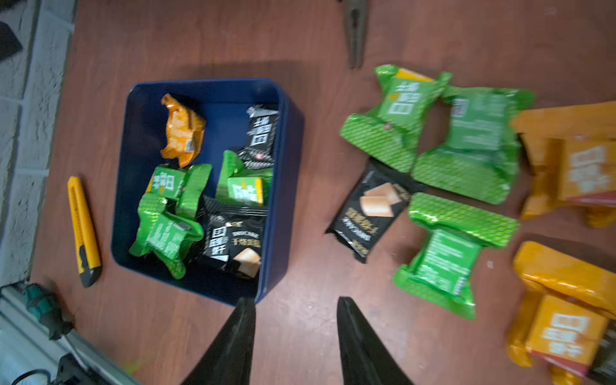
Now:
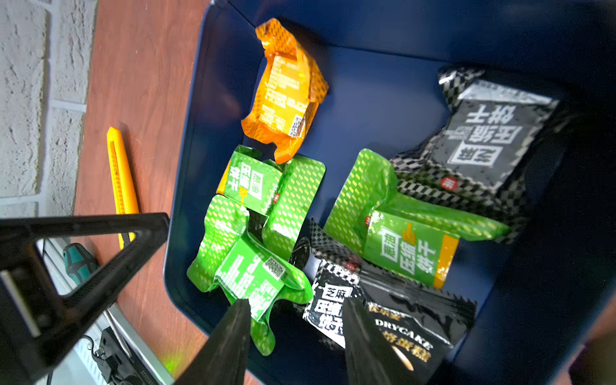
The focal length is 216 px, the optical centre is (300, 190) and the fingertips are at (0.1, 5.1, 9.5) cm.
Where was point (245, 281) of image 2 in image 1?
[164, 238]
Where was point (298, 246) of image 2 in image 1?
[199, 214]
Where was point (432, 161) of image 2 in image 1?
[248, 147]
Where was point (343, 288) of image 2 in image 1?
[222, 227]
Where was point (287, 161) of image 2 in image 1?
[189, 167]
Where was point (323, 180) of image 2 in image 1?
[211, 173]
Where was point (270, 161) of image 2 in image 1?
[178, 168]
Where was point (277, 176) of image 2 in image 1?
[182, 175]
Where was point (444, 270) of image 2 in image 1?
[260, 197]
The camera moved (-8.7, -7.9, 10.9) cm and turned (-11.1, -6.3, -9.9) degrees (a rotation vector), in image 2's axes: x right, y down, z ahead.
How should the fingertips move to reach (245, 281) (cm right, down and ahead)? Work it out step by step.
In image 1: (164, 238)
Lens distortion: small
Corrected for the turn = (164, 238) rotated by (11.1, 6.3, 9.9) degrees = (194, 174)
Parallax in y = 174 − 281 = -107 px
Pixels from centre = 174 − 190 = -16 px
Depth = (focal length × move down − pixels from centre × move ahead) / parallax = (216 × (-7.9) − (-16) × 10.9) / (-107) = (-1706.4 − (-174.4)) / (-107) = -1532 / (-107) = 14.3 cm
Right of the camera ≈ -3.6 cm
Down from the camera ≈ 5.7 cm
From the fingertips = (right, down, depth) − fingertips = (-3.6, 5.7, 14.3) − (0.1, 5.1, 9.5) = (-3.7, 0.6, 4.8) cm
If I closed now, would that point be between the fingertips? no
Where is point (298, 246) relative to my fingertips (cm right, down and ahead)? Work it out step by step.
In image 1: (199, 214)
Lens distortion: small
Corrected for the turn = (199, 214) rotated by (11.1, 6.3, 9.9) degrees = (227, 157)
Parallax in y = 157 − 246 = -89 px
Pixels from centre = 157 − 190 = -33 px
Depth = (focal length × move down − pixels from centre × move ahead) / parallax = (216 × (-7.9) − (-33) × 10.9) / (-89) = (-1706.4 − (-359.7)) / (-89) = -1346.7 / (-89) = 15.1 cm
Right of the camera ≈ -0.1 cm
Down from the camera ≈ 3.7 cm
From the fingertips = (right, down, depth) − fingertips = (-0.1, 3.7, 15.1) − (0.1, 5.1, 9.5) = (-0.2, -1.4, 5.6) cm
If I closed now, would that point be between the fingertips? no
